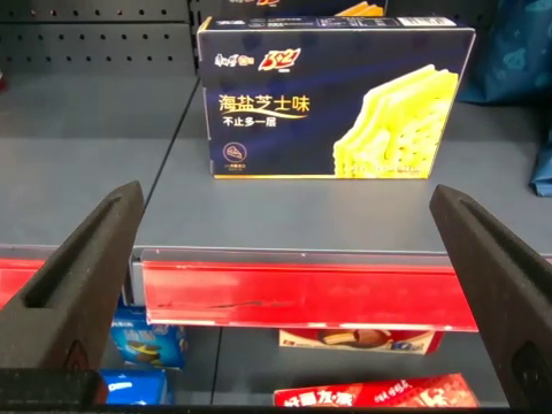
- depth diff point 524,135 - point 406,321: 11.1 cm.
- front-most of point 112,208, point 158,167: Point 112,208.
- nearer item, point 25,229 vs point 344,357: Point 25,229.
